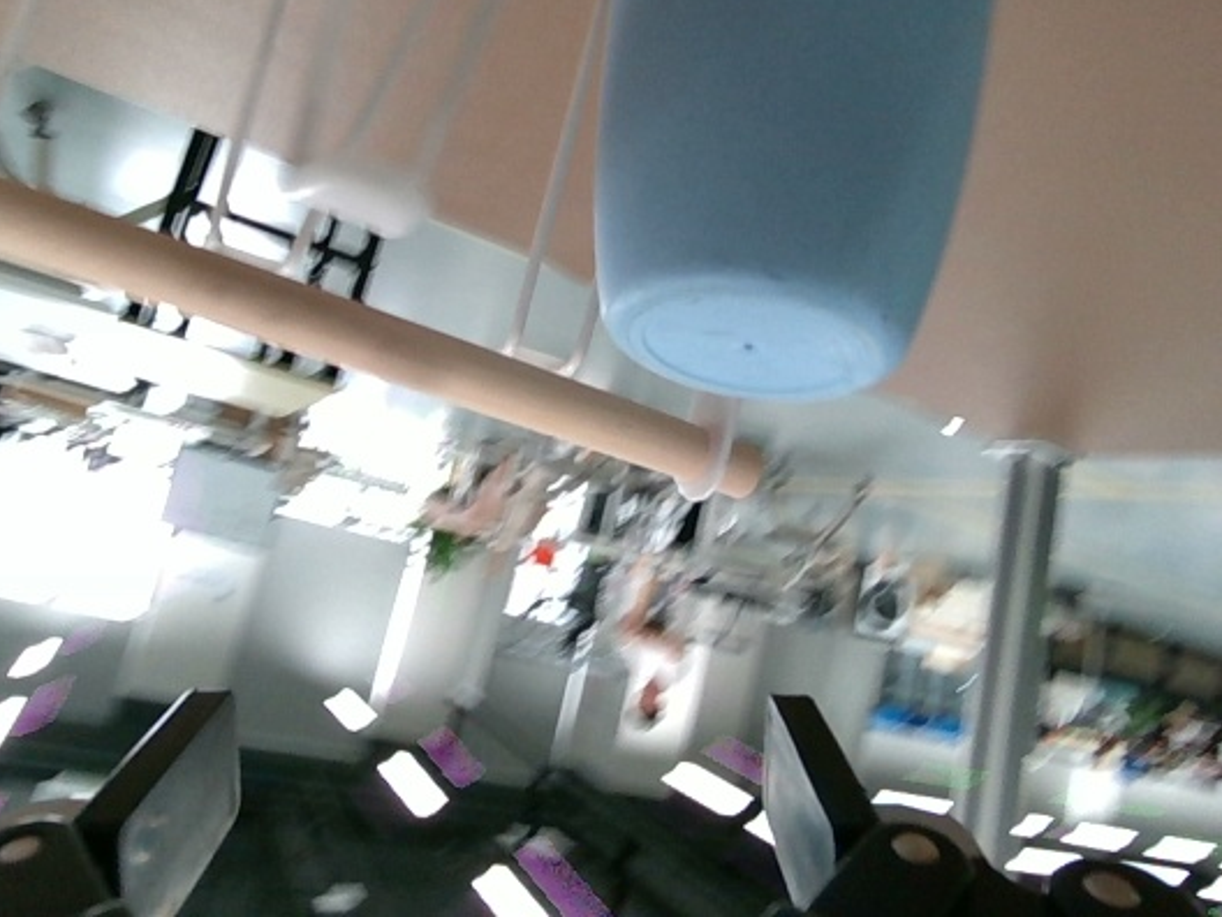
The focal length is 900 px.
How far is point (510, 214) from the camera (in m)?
0.553
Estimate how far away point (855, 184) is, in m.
0.158
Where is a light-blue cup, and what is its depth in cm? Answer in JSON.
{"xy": [788, 109], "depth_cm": 16.0}
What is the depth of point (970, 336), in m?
0.574
